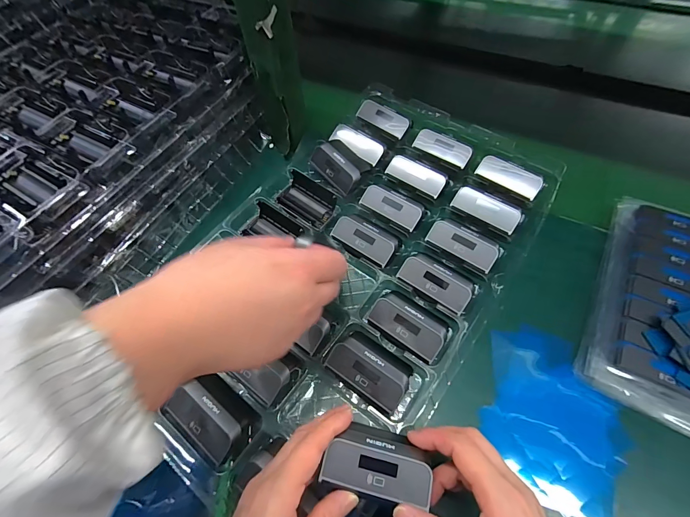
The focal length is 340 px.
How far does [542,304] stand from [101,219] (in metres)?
0.451

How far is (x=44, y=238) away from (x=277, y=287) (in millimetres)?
246

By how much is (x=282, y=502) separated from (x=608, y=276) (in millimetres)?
367

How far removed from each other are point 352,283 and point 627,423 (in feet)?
0.891

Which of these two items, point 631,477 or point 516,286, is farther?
point 516,286

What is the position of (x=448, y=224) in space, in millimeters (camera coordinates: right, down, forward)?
(115, -37, 372)

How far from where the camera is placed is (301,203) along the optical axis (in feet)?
1.376

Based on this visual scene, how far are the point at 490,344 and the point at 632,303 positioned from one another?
143mm

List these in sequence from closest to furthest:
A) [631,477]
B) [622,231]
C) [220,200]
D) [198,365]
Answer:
[198,365] < [631,477] < [622,231] < [220,200]

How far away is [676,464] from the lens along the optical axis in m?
0.270

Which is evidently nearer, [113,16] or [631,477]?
[631,477]

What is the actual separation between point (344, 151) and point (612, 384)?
0.365 m

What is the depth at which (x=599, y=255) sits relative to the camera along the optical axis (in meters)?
0.369

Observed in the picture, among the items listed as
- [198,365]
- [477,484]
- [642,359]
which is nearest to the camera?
[198,365]

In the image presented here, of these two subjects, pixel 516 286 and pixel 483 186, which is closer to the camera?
pixel 516 286

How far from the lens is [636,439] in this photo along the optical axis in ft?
0.914

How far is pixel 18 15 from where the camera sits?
1.402ft

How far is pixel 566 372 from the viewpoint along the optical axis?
31.0 centimetres

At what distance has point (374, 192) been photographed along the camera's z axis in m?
0.403

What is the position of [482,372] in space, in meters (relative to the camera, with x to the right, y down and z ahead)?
(0.131, 0.108, 0.319)

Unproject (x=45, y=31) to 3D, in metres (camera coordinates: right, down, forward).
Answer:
(-0.405, -0.307, 0.453)

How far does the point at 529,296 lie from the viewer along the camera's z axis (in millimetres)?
352

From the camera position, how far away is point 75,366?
124 millimetres
